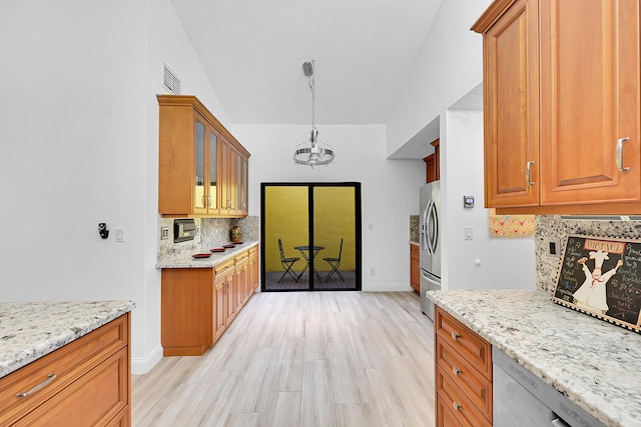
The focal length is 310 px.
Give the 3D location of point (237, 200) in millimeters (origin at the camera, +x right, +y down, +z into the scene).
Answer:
(-1266, -200, 4777)

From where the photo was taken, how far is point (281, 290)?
5.62 metres

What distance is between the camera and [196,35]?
145 inches

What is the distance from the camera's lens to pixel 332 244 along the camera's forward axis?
23.6ft

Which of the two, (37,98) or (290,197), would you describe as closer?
(37,98)

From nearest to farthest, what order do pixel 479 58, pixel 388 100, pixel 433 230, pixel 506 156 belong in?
pixel 506 156 → pixel 479 58 → pixel 433 230 → pixel 388 100

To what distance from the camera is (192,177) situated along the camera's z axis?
2988mm

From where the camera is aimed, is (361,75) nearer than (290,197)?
Yes

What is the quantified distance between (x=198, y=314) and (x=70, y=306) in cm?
172

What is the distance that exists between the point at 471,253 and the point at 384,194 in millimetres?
2739

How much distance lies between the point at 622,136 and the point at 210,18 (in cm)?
386

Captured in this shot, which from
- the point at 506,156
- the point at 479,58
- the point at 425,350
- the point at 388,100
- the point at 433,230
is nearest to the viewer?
the point at 506,156

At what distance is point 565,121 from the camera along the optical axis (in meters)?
1.14

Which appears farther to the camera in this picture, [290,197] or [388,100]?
[290,197]

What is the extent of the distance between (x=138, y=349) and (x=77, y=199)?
4.56 ft

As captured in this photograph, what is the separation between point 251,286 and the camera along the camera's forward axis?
195 inches

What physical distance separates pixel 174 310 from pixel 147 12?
2.67 m

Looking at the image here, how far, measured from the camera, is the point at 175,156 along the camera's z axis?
9.71 feet

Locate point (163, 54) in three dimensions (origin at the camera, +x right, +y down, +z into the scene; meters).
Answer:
(-1.51, -1.53, 3.00)

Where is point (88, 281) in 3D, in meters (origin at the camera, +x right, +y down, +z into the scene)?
(-2.00, 0.59, 2.68)

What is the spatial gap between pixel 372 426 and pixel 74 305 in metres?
1.79

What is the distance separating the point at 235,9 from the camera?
339 centimetres

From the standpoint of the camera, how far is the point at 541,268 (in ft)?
5.55
